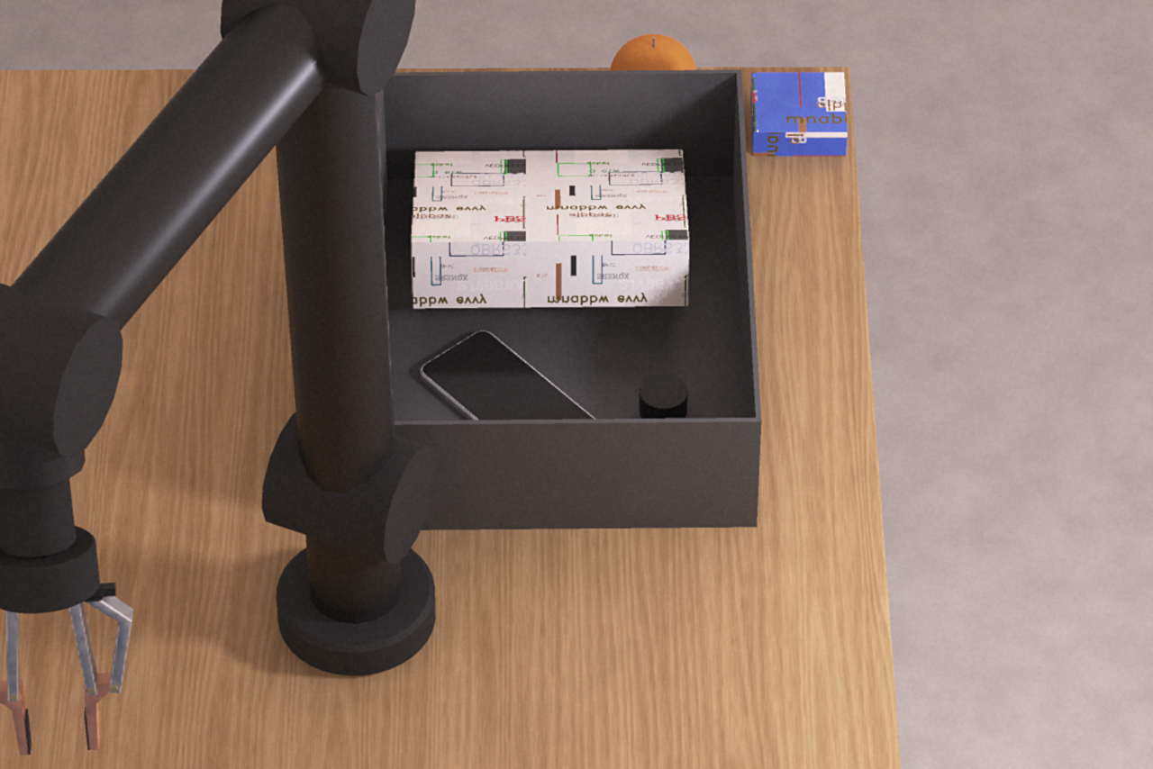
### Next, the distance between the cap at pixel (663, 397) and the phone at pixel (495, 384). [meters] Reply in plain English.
Close to 0.14 m.

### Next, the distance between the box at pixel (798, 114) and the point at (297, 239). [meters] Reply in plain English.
Close to 0.79 m.

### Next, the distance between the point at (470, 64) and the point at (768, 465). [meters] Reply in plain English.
Close to 1.65 m.

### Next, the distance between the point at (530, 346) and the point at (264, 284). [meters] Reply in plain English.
Close to 0.23 m.

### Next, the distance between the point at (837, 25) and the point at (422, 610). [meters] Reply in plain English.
Close to 1.91 m.

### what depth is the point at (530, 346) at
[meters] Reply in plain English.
It's 3.51 m away.

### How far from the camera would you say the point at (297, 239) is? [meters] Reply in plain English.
The point at (297, 239) sits about 2.98 m away.

